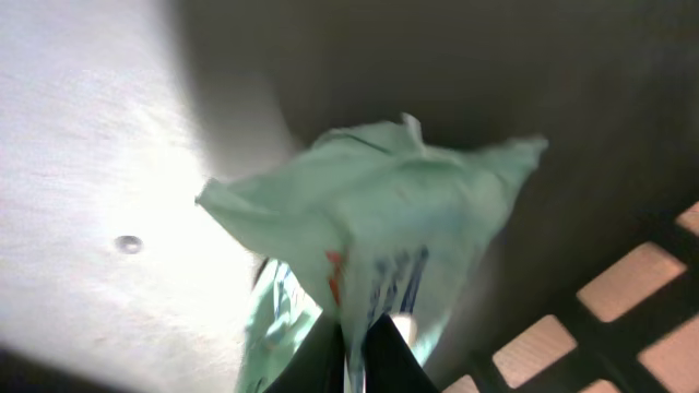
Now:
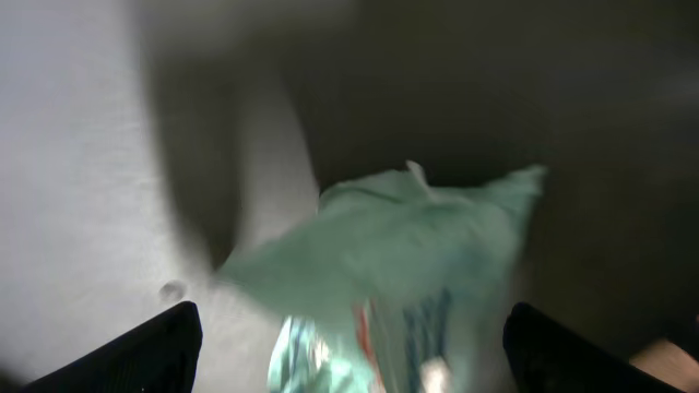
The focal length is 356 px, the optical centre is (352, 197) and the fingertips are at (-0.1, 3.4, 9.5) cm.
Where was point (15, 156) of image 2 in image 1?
out of view
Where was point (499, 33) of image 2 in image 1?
out of view
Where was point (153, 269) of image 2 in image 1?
[108, 218]
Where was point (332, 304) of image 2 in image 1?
[304, 247]
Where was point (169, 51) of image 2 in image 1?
out of view
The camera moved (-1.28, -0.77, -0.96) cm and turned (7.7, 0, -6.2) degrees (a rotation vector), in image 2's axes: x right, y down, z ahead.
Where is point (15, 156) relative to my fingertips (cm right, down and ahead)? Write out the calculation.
In image 1: out of view, so can't triangulate
Depth ≈ 8.7 cm
Right of the camera = (x − centre x) × depth ÷ focal length = (15 − 352) × 8.7 ÷ 356 = -8.2 cm
Down from the camera = (y − centre y) × depth ÷ focal length = (156 − 197) × 8.7 ÷ 356 = -1.0 cm
Offset = (right, down, depth) − fingertips = (-8.2, -1.0, 8.7) − (-0.1, 3.4, 9.5) = (-8.1, -4.4, -0.8) cm
If I closed now, would that point be between the fingertips? no
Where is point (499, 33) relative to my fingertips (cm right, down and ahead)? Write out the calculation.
In image 1: out of view, so can't triangulate
Depth ≈ 8.6 cm
Right of the camera = (x − centre x) × depth ÷ focal length = (499 − 352) × 8.6 ÷ 356 = 3.6 cm
Down from the camera = (y − centre y) × depth ÷ focal length = (33 − 197) × 8.6 ÷ 356 = -4.0 cm
Offset = (right, down, depth) − fingertips = (3.6, -4.0, 8.6) − (-0.1, 3.4, 9.5) = (3.7, -7.4, -0.9) cm
If I closed now, would that point be between the fingertips? no
